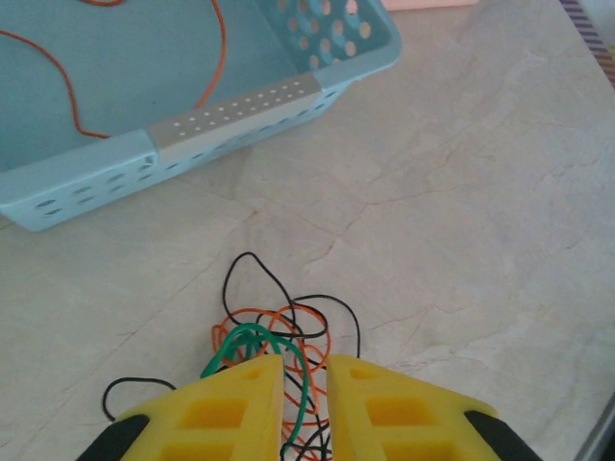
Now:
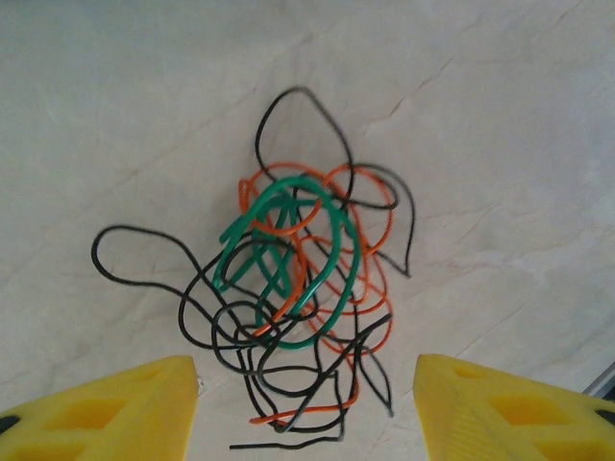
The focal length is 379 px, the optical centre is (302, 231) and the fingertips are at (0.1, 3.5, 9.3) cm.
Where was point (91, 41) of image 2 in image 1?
[99, 245]
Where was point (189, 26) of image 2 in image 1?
[166, 221]
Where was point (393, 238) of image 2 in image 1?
[345, 352]
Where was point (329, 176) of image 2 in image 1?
[278, 313]
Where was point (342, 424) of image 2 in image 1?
out of view
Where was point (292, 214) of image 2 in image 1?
[256, 347]
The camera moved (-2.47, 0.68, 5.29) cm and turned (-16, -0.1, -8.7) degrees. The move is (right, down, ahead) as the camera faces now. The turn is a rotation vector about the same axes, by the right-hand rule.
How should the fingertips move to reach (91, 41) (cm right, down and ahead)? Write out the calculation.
Same point in image 1: (99, 245)
Lens distortion: small
Corrected for the turn = (99, 245) rotated by (16, 0.1, 8.7) degrees = (100, 105)
Disparity in y = 105 - 41 = 64 px
Pixels from centre = 105 - 231 = -126 px
Depth = (focal length * move down - pixels from centre * move ahead) / disparity = (379 * 0.68 - (-126) * 5.29) / 64 = (257.72 - (-666.54)) / 64 = 924.26 / 64 = 14.4 cm
Right of the camera: about -8.1 cm
Down from the camera: about -7.3 cm
From the fingertips = (right, down, depth) - fingertips = (-8.1, -7.3, 14.4) - (0.1, 3.5, 9.3) = (-8.2, -10.8, 5.1) cm
If I closed now, would that point be between the fingertips? no
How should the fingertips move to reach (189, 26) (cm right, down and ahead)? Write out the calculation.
Same point in image 1: (166, 221)
Lens distortion: small
Corrected for the turn = (166, 221) rotated by (16, 0.1, 8.7) degrees = (171, 90)
Disparity in y = 90 - 26 = 64 px
Pixels from centre = 90 - 231 = -141 px
Depth = (focal length * move down - pixels from centre * move ahead) / disparity = (379 * 0.68 - (-141) * 5.29) / 64 = (257.72 - (-745.89)) / 64 = 1003.61 / 64 = 15.7 cm
Right of the camera: about -4.7 cm
Down from the camera: about -8.7 cm
From the fingertips = (right, down, depth) - fingertips = (-4.7, -8.7, 15.7) - (0.1, 3.5, 9.3) = (-4.8, -12.2, 6.4) cm
If I closed now, would that point be between the fingertips? no
